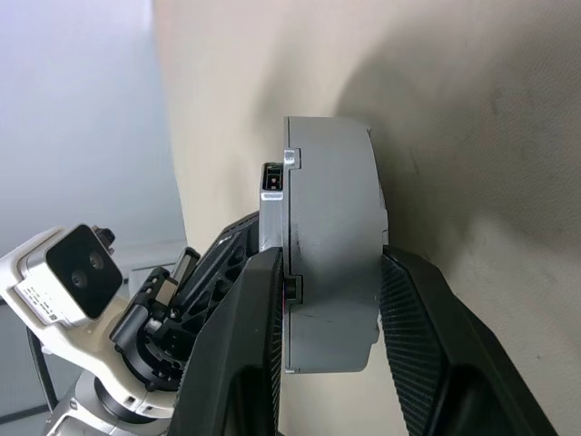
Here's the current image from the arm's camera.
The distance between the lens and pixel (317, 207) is 0.092 m.
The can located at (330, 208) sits 0.092 m from the camera.
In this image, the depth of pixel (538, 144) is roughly 0.085 m.
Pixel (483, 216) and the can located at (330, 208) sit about 0.046 m from each other.
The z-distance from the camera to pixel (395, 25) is 0.123 m.
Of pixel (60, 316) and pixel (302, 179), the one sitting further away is pixel (60, 316).
